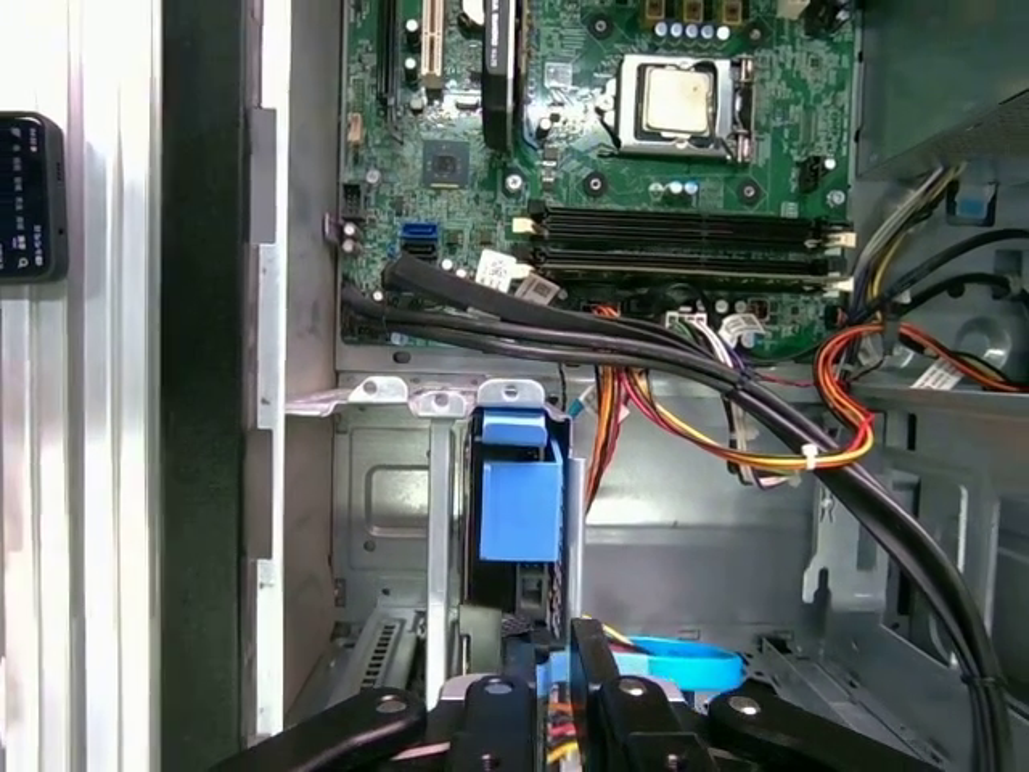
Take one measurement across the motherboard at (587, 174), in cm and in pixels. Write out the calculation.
Real size ≈ 24.3 cm
Opposite edges: (342, 170), (847, 180)
Size in the image = √((847 − 342)² + (180 − 170)²) = 505 px
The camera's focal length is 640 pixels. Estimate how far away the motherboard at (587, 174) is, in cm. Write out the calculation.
Depth = focal length × real size / size in the image = 640 × 24.3 / 505 = 30.8 cm
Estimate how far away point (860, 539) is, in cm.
27.1
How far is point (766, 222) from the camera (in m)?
0.301
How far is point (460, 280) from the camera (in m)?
0.235
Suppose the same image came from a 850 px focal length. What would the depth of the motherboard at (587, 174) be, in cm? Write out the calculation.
Depth = focal length × real size / size in the image = 850 × 24.3 / 505 = 40.9 cm
